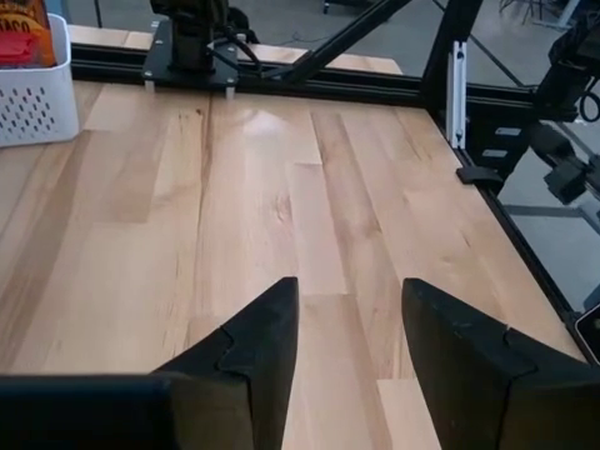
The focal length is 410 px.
Query: Do you know how far the fingertips are from the white perforated basket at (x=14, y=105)? Measure in metres. Round it.
Result: 0.44 m
